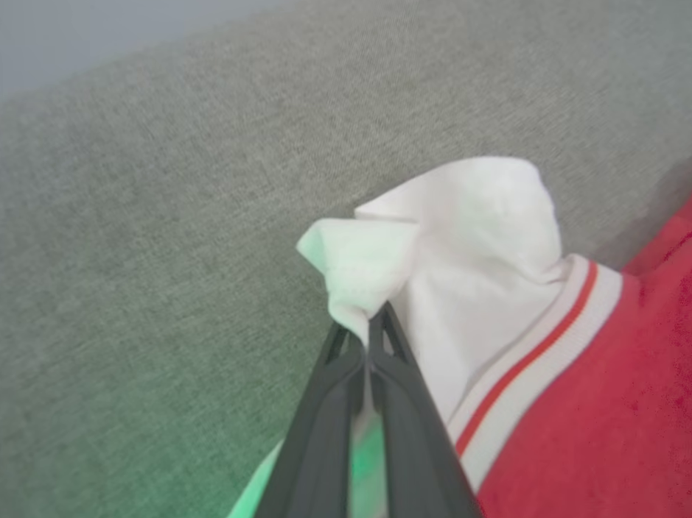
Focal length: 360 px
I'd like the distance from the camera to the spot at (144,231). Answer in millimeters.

128 mm

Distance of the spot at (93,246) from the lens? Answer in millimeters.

126 mm

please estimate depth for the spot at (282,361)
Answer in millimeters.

117 mm

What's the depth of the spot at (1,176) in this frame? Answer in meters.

0.128 m

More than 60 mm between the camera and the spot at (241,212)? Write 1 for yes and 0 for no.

1

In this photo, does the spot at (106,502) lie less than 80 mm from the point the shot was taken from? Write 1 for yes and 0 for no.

0

